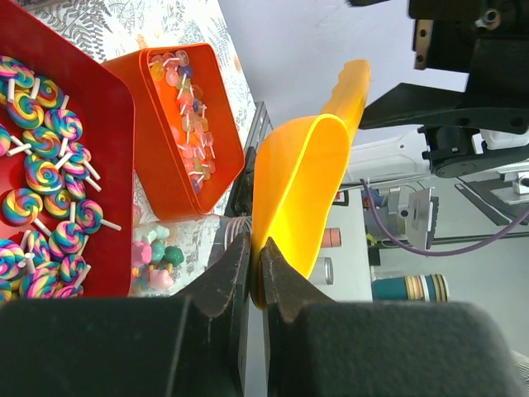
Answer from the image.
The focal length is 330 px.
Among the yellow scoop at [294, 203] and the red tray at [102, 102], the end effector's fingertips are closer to the yellow scoop.
